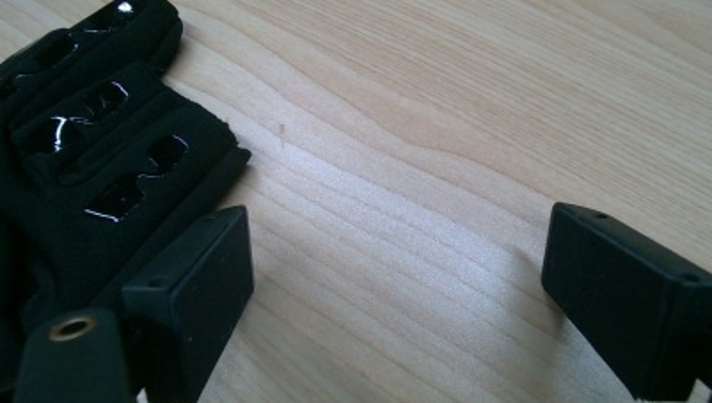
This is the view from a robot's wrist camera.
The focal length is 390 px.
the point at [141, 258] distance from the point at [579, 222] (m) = 0.106
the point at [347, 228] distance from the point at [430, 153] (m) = 0.038
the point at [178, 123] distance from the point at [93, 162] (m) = 0.025
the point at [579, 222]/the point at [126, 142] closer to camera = point at [579, 222]
